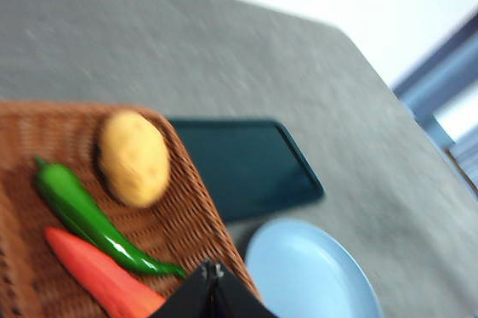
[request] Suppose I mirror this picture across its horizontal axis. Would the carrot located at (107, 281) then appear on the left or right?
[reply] left
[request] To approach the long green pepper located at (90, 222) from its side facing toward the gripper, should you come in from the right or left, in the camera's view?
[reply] right
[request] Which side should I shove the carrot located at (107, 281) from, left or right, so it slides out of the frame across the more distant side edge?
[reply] left
